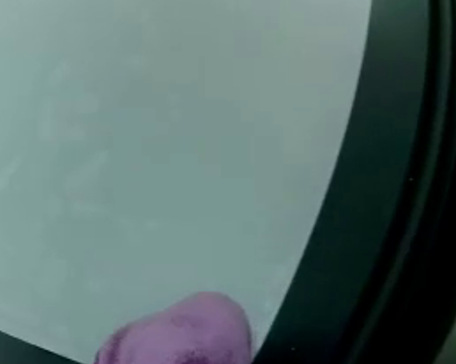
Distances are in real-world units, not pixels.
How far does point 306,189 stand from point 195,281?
69 millimetres

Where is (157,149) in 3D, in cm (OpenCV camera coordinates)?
(-3.2, -1.6, 12.5)

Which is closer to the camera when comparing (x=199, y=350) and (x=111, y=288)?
(x=199, y=350)

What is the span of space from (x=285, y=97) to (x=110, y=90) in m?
0.082

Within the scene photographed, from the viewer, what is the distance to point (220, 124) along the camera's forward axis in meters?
0.130

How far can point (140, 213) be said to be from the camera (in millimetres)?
121

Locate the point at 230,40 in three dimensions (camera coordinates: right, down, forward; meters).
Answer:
(0.003, -0.070, 0.135)

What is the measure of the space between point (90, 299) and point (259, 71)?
0.142 metres

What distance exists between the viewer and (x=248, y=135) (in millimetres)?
131

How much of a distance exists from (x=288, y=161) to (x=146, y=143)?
67mm

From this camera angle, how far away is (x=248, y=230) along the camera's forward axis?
12.7cm

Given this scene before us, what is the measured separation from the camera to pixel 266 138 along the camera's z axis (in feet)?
0.435

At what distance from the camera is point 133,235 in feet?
0.393

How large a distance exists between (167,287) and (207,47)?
11.8cm

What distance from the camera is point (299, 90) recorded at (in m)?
0.137

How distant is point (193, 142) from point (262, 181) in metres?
0.036

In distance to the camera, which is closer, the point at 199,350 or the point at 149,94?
the point at 199,350

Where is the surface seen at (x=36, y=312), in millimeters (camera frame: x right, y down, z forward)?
(-105, 66, 110)

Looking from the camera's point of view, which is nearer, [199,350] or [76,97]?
[199,350]

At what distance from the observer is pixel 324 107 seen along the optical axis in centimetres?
13.8

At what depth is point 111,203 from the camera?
4.71 inches
